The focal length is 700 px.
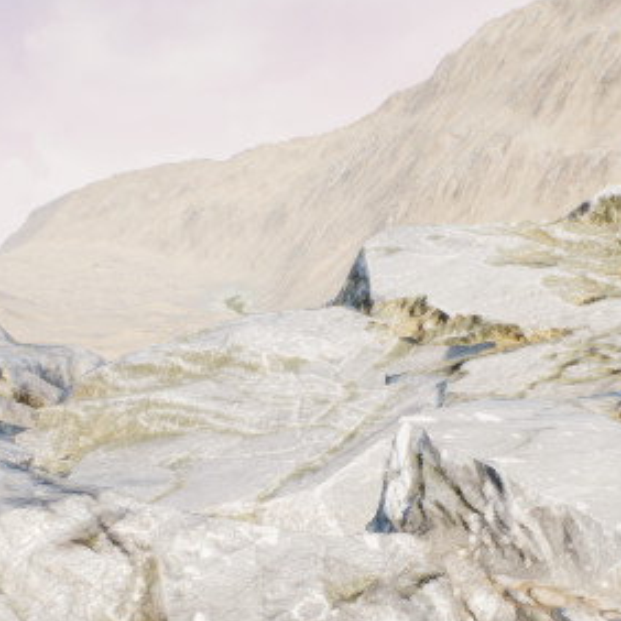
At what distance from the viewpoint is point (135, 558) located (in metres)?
6.55

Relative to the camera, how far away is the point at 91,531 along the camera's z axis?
671 centimetres

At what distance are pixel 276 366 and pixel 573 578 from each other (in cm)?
899

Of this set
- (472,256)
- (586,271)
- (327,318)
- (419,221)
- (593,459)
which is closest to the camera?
(593,459)

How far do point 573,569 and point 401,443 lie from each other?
2329 millimetres

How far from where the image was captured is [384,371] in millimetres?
13227

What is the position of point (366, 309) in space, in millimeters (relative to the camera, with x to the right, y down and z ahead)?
(1266, 77, 15832)

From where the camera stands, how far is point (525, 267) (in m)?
14.3

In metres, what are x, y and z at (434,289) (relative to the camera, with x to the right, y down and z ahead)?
(2.61, -0.34, 14.89)

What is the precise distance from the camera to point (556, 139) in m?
76.5

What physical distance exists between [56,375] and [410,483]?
1618cm

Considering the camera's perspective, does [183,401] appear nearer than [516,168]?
Yes

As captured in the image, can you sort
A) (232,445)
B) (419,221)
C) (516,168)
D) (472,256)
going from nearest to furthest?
(232,445)
(472,256)
(516,168)
(419,221)

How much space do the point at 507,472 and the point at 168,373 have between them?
10.9 meters

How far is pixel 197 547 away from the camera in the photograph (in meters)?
6.52

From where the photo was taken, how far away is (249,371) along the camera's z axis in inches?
567

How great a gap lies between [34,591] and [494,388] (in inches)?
297

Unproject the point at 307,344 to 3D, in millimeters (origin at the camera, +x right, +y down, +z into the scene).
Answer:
(-41, 784, 14645)

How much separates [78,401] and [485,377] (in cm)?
1003

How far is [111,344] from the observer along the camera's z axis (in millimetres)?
55927

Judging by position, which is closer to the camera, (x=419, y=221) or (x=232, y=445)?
(x=232, y=445)

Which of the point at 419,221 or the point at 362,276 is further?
the point at 419,221

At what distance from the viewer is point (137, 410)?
48.8 feet
